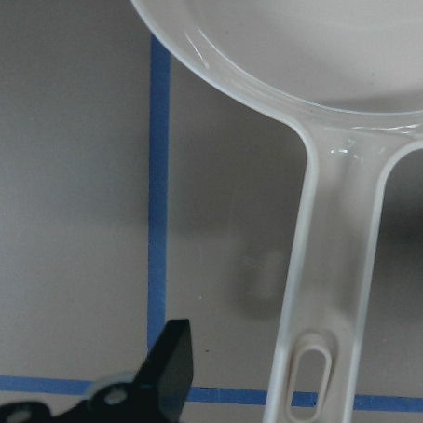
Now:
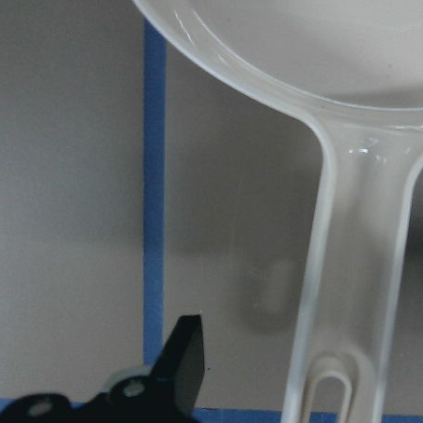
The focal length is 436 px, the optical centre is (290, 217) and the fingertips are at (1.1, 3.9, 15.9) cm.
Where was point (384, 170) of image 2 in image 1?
[361, 168]
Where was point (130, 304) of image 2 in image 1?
[136, 290]
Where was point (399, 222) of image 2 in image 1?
[372, 215]
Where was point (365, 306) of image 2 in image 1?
[346, 288]
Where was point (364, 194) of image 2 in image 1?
[344, 190]
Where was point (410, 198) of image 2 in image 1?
[382, 194]
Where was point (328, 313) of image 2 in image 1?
[311, 295]
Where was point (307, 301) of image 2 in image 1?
[291, 283]
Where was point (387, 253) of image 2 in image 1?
[362, 243]
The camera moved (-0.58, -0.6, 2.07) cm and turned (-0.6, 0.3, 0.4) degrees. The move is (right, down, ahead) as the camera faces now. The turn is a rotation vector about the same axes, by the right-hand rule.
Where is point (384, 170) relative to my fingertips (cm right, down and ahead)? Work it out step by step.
Same point in image 1: (361, 168)
Lens distortion: small
Corrected for the turn = (361, 168) rotated by (0.6, -0.3, -0.4) degrees = (358, 163)
Parallax in x = 358 - 384 = -26 px
Pixels from centre = 358 - 290 = 68 px
Depth = (focal length × move right - pixels from centre × move ahead) / parallax = (436 × (-0.58) - 68 × 2.07) / (-26) = (-252.88 - 140.76) / (-26) = -393.64 / (-26) = 15.1 cm
Right of the camera = (x - centre x) × depth / focal length = (384 - 290) × 15.1 / 436 = 3.3 cm
Down from the camera = (y - centre y) × depth / focal length = (170 - 217) × 15.1 / 436 = -1.6 cm
From the fingertips = (right, down, depth) - fingertips = (3.3, -1.6, 15.1) - (1.1, 3.9, 15.9) = (2.2, -5.5, -0.8) cm
If I closed now, would that point be between the fingertips? no
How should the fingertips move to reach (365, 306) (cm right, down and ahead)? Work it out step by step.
Same point in image 1: (346, 288)
Lens distortion: small
Corrected for the turn = (346, 288) rotated by (0.6, -0.3, -0.4) degrees = (344, 283)
Parallax in y = 283 - 306 = -23 px
Pixels from centre = 283 - 217 = 66 px
Depth = (focal length × move down - pixels from centre × move ahead) / parallax = (436 × (-0.6) - 66 × 2.07) / (-23) = (-261.6 - 136.62) / (-23) = -398.22 / (-23) = 17.3 cm
Right of the camera = (x - centre x) × depth / focal length = (365 - 290) × 17.3 / 436 = 3.0 cm
Down from the camera = (y - centre y) × depth / focal length = (306 - 217) × 17.3 / 436 = 3.5 cm
From the fingertips = (right, down, depth) - fingertips = (3.0, 3.5, 17.3) - (1.1, 3.9, 15.9) = (1.9, -0.4, 1.4) cm
If I closed now, would that point be between the fingertips? maybe
